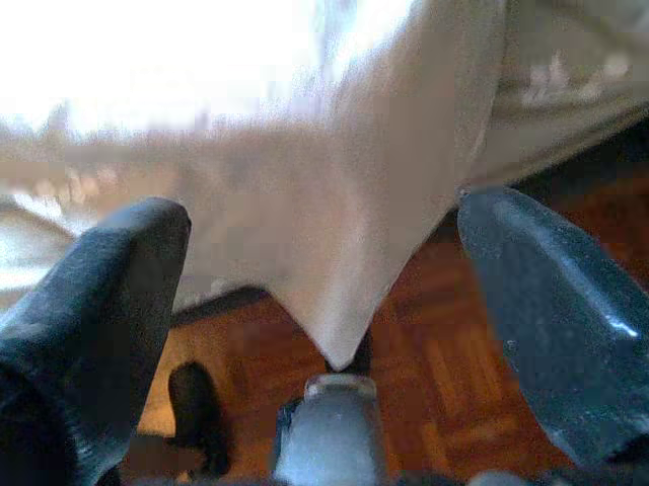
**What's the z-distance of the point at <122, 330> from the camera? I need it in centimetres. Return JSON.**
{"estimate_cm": 6.5}

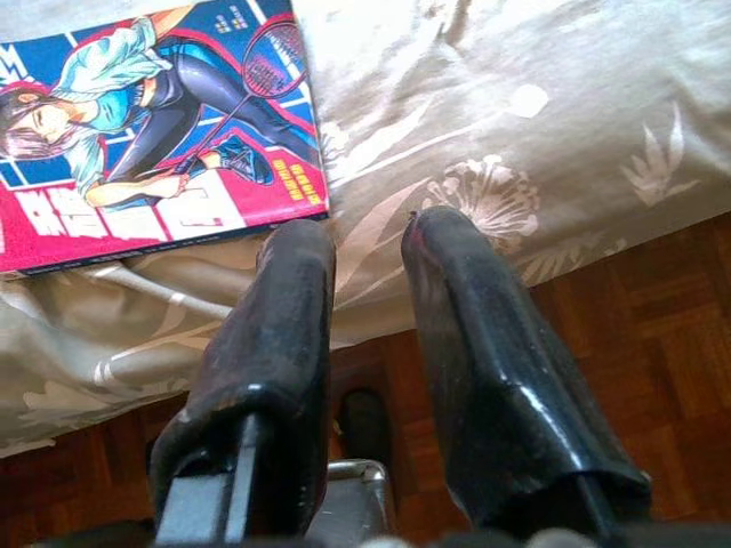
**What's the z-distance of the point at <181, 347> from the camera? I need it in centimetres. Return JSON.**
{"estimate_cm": 27.7}

